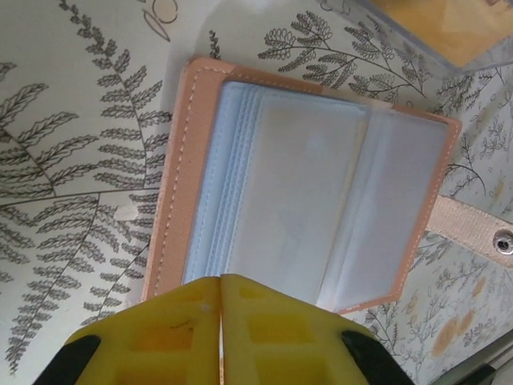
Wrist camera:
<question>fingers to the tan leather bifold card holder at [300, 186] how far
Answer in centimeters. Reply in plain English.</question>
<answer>Around 5.0 centimeters to the tan leather bifold card holder.</answer>
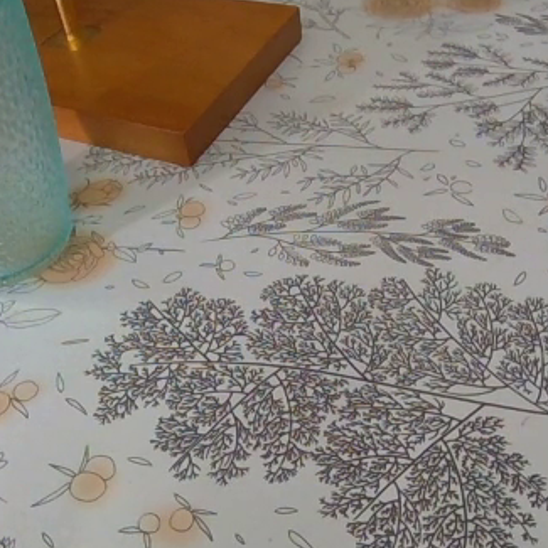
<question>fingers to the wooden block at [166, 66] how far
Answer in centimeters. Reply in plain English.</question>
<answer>Around 27.0 centimeters to the wooden block at [166, 66].</answer>
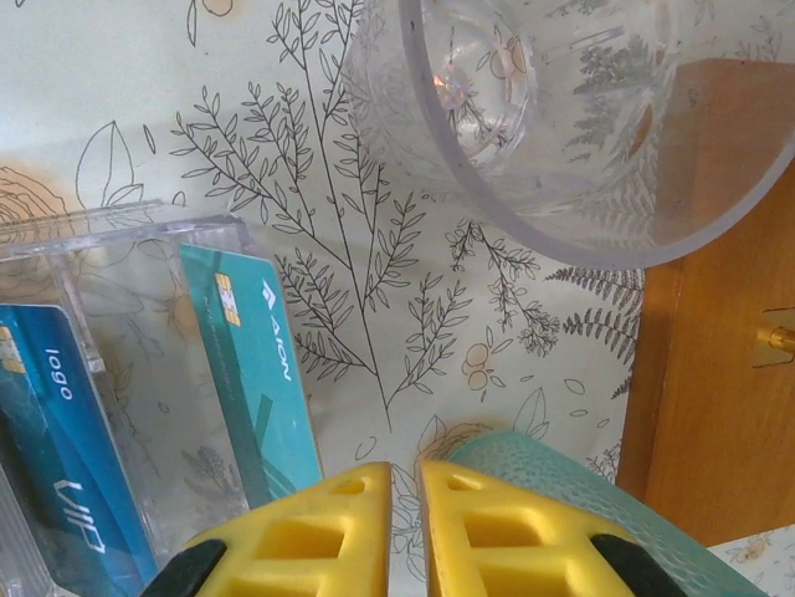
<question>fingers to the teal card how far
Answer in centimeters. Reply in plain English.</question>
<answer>Around 5.6 centimeters to the teal card.</answer>
